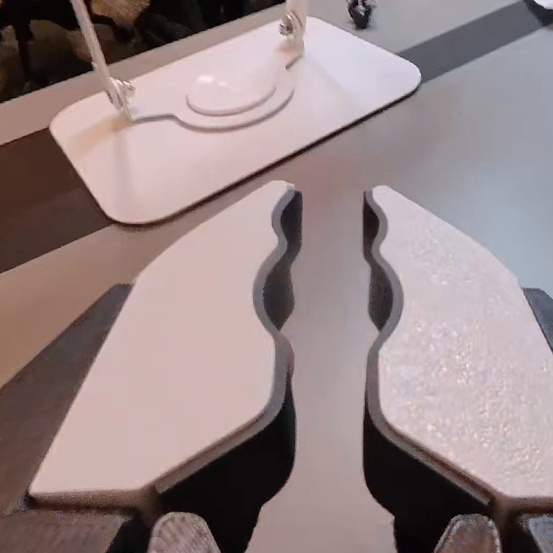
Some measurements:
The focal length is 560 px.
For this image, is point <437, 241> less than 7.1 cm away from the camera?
no

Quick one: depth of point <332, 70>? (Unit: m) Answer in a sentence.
In this image, the depth of point <332, 70> is roughly 0.385 m.

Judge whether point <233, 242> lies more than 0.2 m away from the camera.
no

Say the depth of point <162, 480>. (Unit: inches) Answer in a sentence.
The distance between the lens and point <162, 480> is 2.7 in.

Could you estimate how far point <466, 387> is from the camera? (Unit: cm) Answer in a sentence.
Seen from the camera, point <466, 387> lies at a depth of 7.5 cm.

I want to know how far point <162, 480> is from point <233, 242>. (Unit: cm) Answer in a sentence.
A straight line from point <162, 480> to point <233, 242> would be 4.9 cm long.

